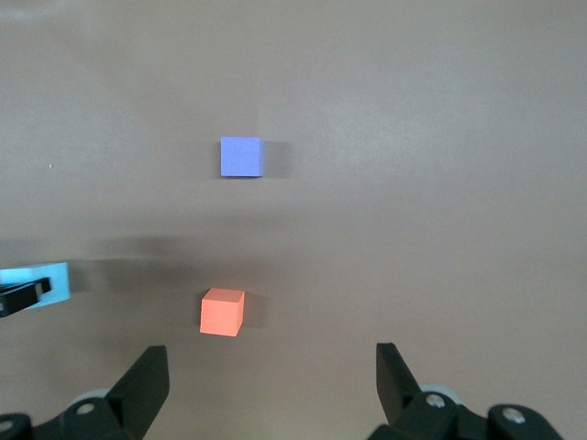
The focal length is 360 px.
**Question:** Considering only width, is the blue block at (x=241, y=153) narrow enough to pass between fingers opened to 1in?
**Answer:** no

**Question:** Does the orange block at (x=223, y=306) come in wider than 5.6in?
**Answer:** no

**Question:** how far and which way, in camera directions (left/right, up/down, forward/back), is the blue block at (x=241, y=153) from the orange block at (x=223, y=306)? In inches, please. Count left and up and forward as positive.
**Answer:** [-1.5, 9.7, -1.7]

